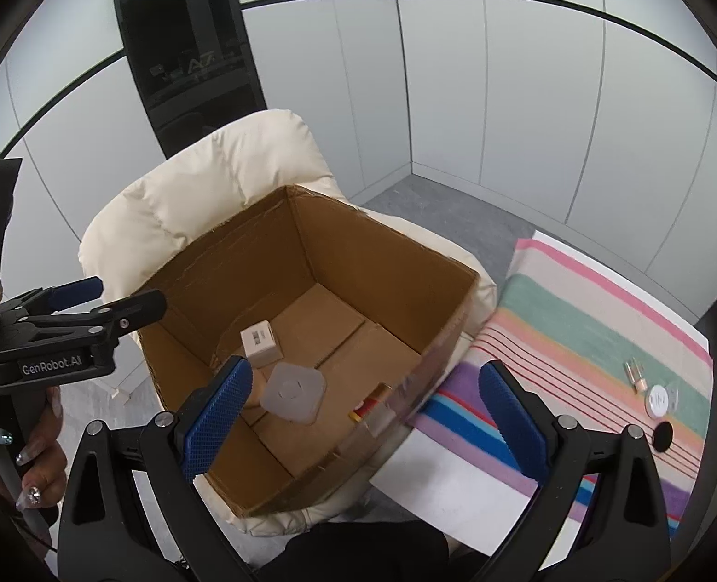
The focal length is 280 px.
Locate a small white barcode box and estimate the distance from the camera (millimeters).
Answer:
(261,343), 408 millimeters

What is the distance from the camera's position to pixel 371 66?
3.044ft

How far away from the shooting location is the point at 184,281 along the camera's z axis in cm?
33.3

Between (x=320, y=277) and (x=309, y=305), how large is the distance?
2.15 inches

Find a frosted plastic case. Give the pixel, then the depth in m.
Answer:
(293, 391), 0.371 m

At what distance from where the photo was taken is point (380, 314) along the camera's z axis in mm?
429

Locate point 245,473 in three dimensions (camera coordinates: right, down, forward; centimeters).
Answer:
(-10.6, 17.3, 21.0)

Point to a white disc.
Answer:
(658,397)

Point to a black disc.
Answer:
(662, 435)

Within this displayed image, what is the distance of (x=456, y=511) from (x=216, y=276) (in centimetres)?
44.2

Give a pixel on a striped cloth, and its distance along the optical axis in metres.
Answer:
[582,339], 0.337 metres

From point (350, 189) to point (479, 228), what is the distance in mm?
621

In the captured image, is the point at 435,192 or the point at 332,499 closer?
the point at 332,499

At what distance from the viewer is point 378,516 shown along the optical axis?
0.57 m

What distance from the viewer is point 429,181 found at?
1.45 m

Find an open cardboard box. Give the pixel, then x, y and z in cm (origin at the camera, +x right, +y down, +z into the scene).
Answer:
(389, 247), at (3.3, -4.7, 30.2)

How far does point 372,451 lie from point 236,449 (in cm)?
15.0

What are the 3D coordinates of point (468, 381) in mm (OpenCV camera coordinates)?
(143, 120, 340)

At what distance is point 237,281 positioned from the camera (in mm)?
406

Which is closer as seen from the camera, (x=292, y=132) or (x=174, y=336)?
(x=174, y=336)

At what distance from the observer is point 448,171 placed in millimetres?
1330

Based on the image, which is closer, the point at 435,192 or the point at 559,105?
the point at 559,105

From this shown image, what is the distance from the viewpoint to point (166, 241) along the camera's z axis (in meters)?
0.41
